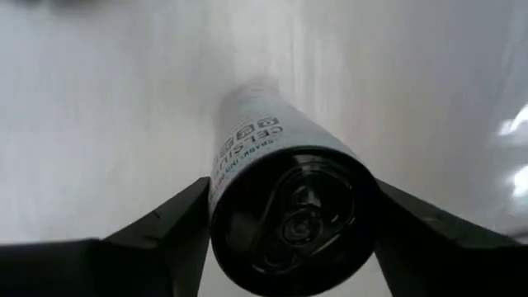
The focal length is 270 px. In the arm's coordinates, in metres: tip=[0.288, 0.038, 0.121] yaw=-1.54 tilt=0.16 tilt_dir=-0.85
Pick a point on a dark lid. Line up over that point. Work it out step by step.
Dark lid: at (290, 224)
Going straight down, the gripper lands at: (288, 194)
Gap right in the picture ≈ -0.004 m
Gap up in the picture ≈ 0.000 m
Picture right, in the arm's axes = (cos(yaw), sin(yaw)) = (cos(-1.54), sin(-1.54)) = (0.031, -1.000)
Picture up, in the arm's axes = (-sin(yaw), cos(yaw)) = (1.000, 0.031)
Move = gap right × picture right + gap up × picture up = -0.004 × (0.031, -1.000) + 0.000 × (1.000, 0.031) = (0.000, 0.004) m
Goal = tip + move = (0.288, 0.038) + (0.000, 0.004) = (0.288, 0.042) m
Distance to move = √(0.000² + 0.004²) = 0.004 m
Already lined up (within 0.02 m)? 0.004 < 0.02, so yes
